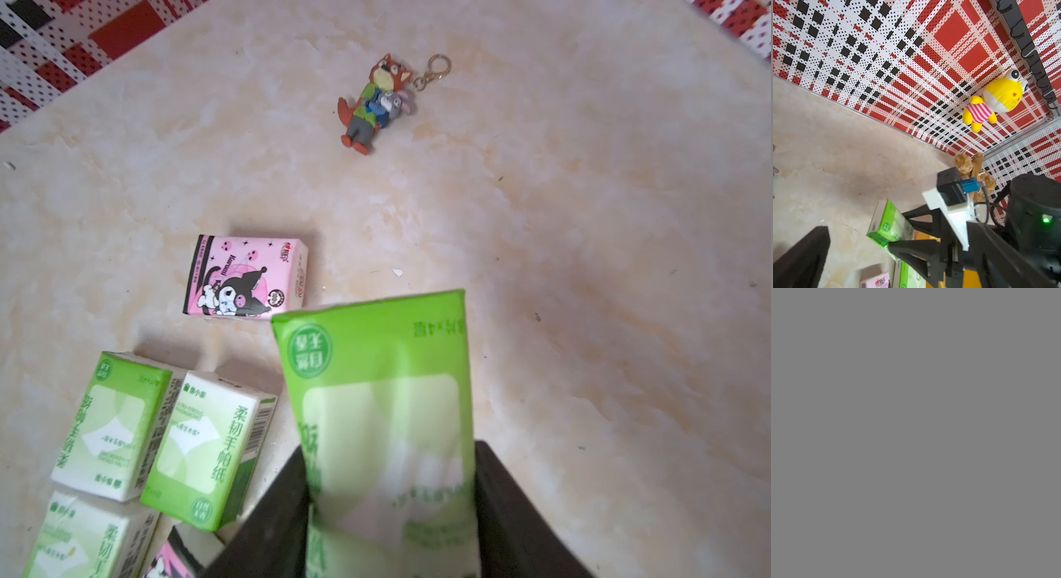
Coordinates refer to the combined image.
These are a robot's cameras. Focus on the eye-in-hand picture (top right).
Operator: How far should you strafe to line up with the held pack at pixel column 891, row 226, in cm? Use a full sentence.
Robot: The lateral offset of the held pack at pixel column 891, row 226 from the gripper fingertips is 1 centimetre left.
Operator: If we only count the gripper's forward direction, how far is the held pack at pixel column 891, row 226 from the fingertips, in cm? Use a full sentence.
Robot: Projected onto the approach axis, the distance from the fingertips to the held pack at pixel column 891, row 226 comes to 10 centimetres.
